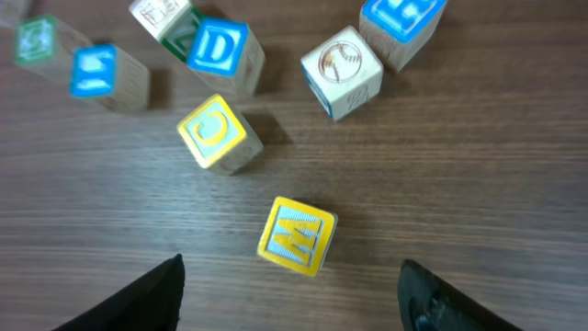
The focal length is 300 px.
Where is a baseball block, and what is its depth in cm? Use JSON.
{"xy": [342, 65], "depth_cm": 14.4}
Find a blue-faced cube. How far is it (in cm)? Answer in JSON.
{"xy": [227, 56], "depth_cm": 15.7}
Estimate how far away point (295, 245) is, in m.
0.135
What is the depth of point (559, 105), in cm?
14.9
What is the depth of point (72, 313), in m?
0.189
